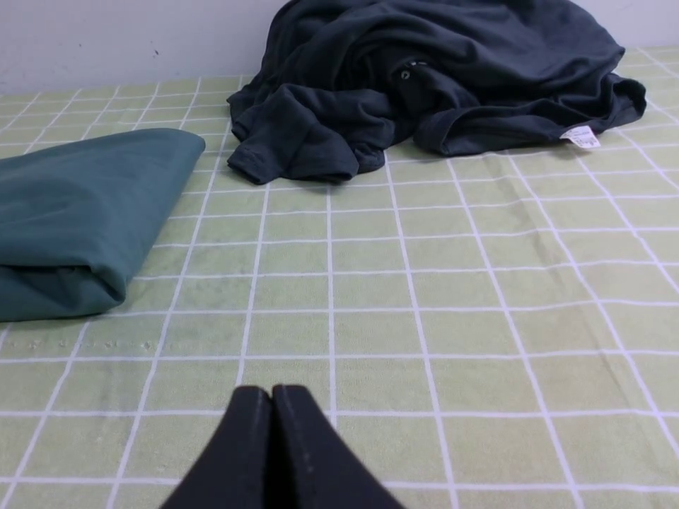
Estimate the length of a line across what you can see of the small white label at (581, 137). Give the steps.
Physical size: about 2.6 cm
Edge pixels: (560, 137), (595, 137)
Apparent size = 595 - 560 = 35 px
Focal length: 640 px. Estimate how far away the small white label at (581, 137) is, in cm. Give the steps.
Depth = focal length * physical size / apparent size = 640 * 2.6 / 35 = 47.5 cm
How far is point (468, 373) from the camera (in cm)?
32.3
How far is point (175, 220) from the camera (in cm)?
48.0
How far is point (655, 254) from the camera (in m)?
0.391
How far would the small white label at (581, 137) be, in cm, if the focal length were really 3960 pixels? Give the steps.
Depth = focal length * physical size / apparent size = 3960 * 2.6 / 35 = 294.2 cm
